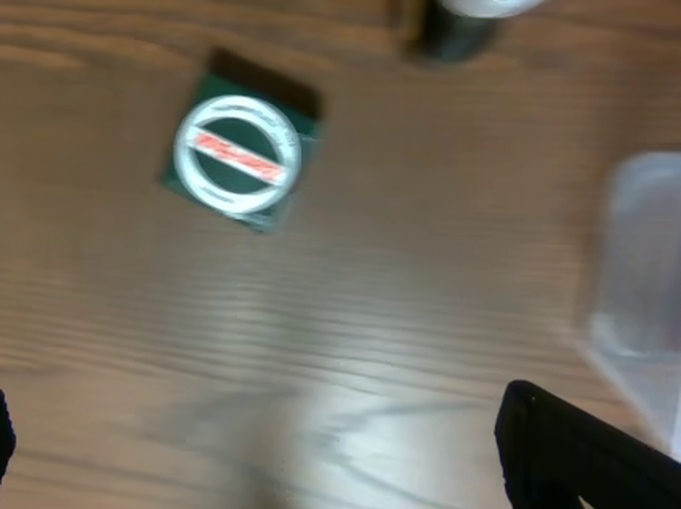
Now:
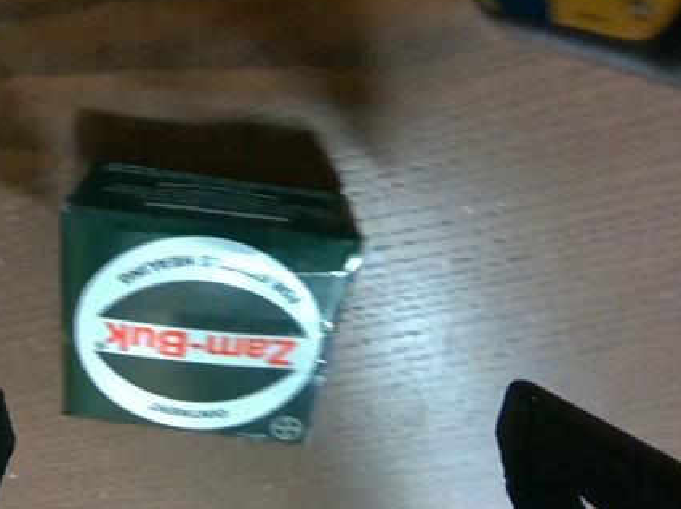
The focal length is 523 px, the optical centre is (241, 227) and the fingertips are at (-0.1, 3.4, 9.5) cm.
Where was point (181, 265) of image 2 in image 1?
[241, 110]
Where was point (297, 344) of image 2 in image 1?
[281, 171]
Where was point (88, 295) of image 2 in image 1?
[195, 114]
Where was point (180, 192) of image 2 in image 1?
[249, 88]
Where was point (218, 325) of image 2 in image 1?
[247, 148]
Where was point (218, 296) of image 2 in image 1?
[253, 132]
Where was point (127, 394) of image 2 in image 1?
[192, 176]
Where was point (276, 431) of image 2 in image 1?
[254, 223]
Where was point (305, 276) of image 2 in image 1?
[293, 133]
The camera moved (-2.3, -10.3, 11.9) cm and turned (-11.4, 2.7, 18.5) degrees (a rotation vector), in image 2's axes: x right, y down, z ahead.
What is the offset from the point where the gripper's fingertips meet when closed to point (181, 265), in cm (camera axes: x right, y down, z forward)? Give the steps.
Match in image 1: (241, 110)
Lens distortion: small
Corrected for the turn = (241, 110) rotated by (11.4, -2.7, -18.5) degrees = (159, 6)
Parallax in y = 6 - 265 = -259 px
Pixels from centre = 6 - 227 = -221 px
Depth = (focal length * move down - pixels from centre * move ahead) / parallax = (523 * (-10.3) - (-221) * 11.9) / (-259) = (-5386.9 - (-2629.9)) / (-259) = -2757 / (-259) = 10.6 cm
Right of the camera = (x - centre x) * depth / focal length = (181 - 241) * 10.6 / 523 = -1.2 cm
Down from the camera = (y - centre y) * depth / focal length = (265 - 227) * 10.6 / 523 = 0.8 cm
Offset = (right, down, depth) - fingertips = (-1.2, 0.8, 10.6) - (-0.1, 3.4, 9.5) = (-1.1, -2.6, 1.1) cm
Is that point where the fingertips would close? no
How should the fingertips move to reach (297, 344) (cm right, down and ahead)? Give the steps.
Match in image 1: (281, 171)
Lens distortion: small
Corrected for the turn = (281, 171) rotated by (11.4, -2.7, -18.5) degrees = (220, 58)
Parallax in y = 58 - 344 = -286 px
Pixels from centre = 58 - 227 = -169 px
Depth = (focal length * move down - pixels from centre * move ahead) / parallax = (523 * (-10.3) - (-169) * 11.9) / (-286) = (-5386.9 - (-2011.1)) / (-286) = -3375.8 / (-286) = 11.8 cm
Right of the camera = (x - centre x) * depth / focal length = (297 - 241) * 11.8 / 523 = 1.3 cm
Down from the camera = (y - centre y) * depth / focal length = (344 - 227) * 11.8 / 523 = 2.6 cm
Offset = (right, down, depth) - fingertips = (1.3, 2.6, 11.8) - (-0.1, 3.4, 9.5) = (1.4, -0.8, 2.3) cm
Is that point where the fingertips would close? no
